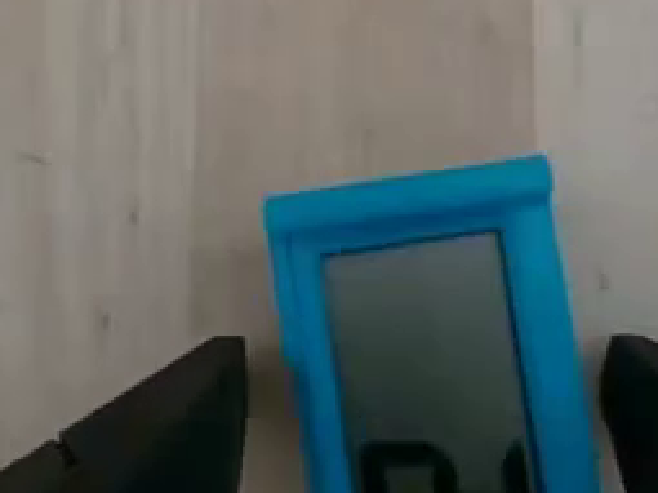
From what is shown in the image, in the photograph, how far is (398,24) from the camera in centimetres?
11.7

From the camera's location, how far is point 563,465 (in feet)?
0.310

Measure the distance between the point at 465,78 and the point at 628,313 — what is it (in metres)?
0.039

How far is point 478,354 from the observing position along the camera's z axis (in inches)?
3.84

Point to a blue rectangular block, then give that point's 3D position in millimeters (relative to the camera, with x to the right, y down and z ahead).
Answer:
[437,414], at (13, 19, 98)

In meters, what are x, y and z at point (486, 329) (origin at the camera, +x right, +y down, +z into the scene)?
(0.018, 0.010, 0.098)

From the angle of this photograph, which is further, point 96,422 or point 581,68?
point 581,68

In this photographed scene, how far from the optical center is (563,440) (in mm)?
95

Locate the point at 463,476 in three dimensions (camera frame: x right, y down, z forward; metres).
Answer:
(0.016, 0.026, 0.097)

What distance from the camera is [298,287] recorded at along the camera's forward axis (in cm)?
9.9

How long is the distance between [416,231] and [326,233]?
11 millimetres

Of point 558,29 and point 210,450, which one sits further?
point 558,29

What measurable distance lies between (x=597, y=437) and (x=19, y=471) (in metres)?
0.073

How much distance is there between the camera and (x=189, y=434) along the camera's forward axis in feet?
0.263

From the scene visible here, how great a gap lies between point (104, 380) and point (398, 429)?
0.043 meters

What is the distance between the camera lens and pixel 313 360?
97 millimetres

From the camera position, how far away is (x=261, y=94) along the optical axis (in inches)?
4.63
